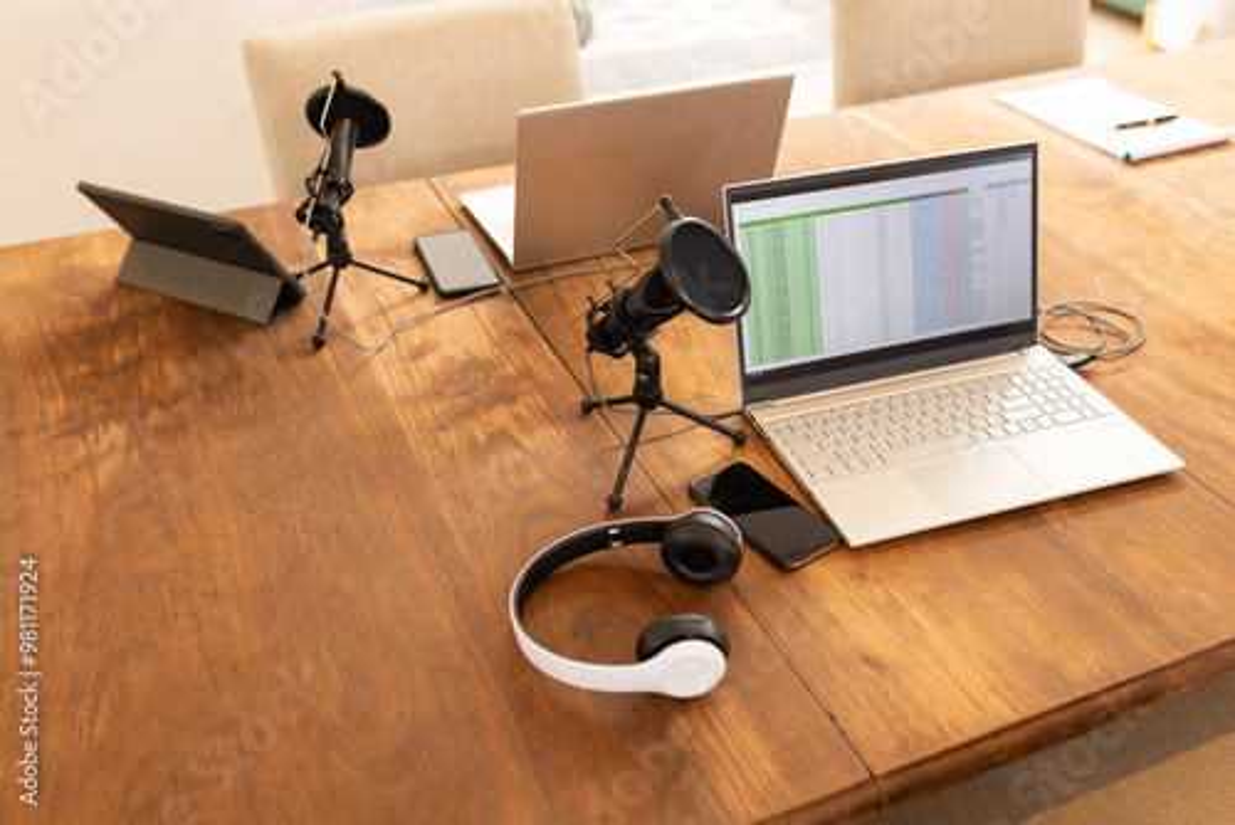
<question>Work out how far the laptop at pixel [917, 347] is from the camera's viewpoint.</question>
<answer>about 1.59m</answer>
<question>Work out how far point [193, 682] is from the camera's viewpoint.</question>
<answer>about 1.34m</answer>
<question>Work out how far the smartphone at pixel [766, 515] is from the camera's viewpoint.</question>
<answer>about 1.46m</answer>
